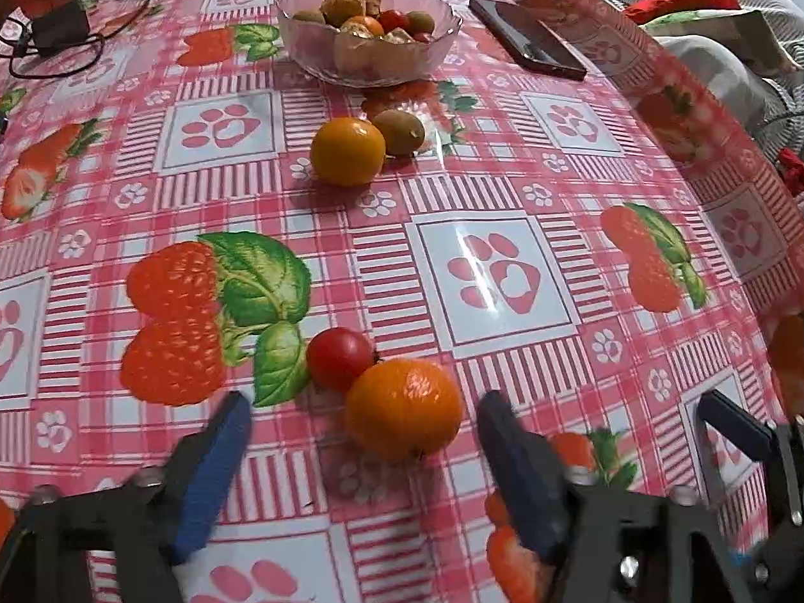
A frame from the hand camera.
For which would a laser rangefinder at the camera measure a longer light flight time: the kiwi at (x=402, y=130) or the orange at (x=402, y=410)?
The kiwi
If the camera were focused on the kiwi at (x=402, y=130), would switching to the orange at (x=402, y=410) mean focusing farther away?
No
